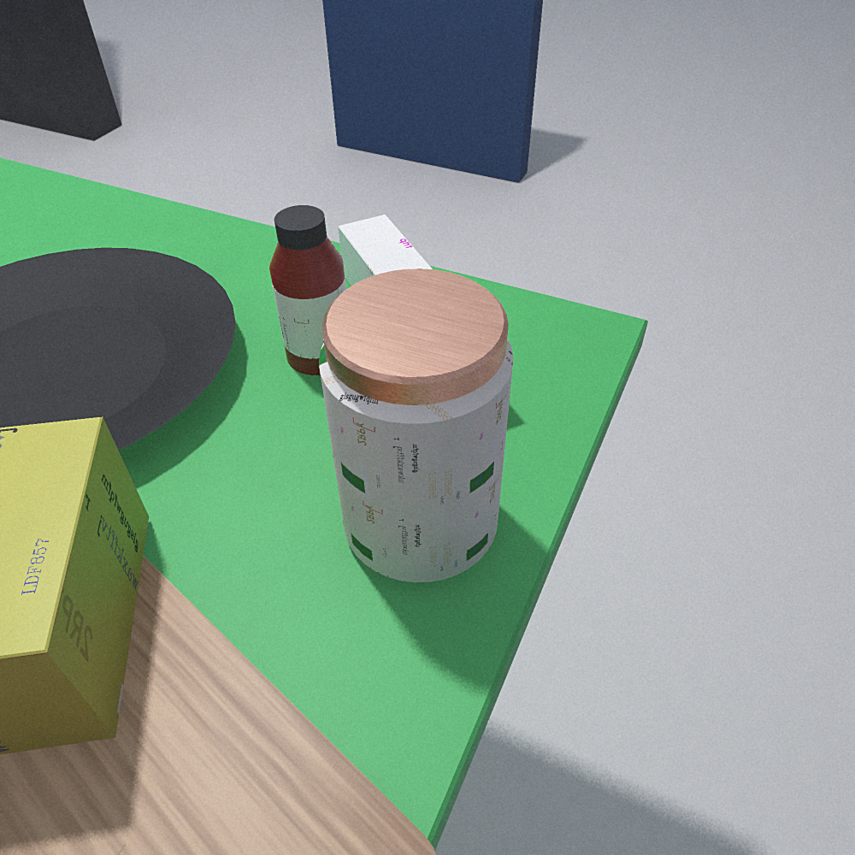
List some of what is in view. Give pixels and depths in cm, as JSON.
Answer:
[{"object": "jar", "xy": [417, 419], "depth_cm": 28.8}]

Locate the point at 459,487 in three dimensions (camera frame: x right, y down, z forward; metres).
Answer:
(0.014, 0.027, 0.323)

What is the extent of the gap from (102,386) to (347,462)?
23.8cm

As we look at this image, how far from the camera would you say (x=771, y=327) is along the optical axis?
1560 mm

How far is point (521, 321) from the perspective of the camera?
0.532 meters

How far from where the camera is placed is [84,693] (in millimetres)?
292

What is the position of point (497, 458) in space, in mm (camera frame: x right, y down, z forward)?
(32, 14, 335)

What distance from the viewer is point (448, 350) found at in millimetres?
289

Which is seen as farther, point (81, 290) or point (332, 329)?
point (81, 290)

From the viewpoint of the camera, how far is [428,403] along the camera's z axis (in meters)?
0.285

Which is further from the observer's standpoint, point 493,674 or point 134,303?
point 134,303

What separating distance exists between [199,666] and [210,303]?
27.1 cm

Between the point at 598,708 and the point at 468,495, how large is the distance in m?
0.769

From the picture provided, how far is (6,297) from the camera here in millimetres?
536

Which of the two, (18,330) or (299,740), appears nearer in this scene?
(299,740)

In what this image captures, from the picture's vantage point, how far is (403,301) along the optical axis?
0.312 metres

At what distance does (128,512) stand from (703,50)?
3.050 m

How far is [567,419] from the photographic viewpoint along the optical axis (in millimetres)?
461
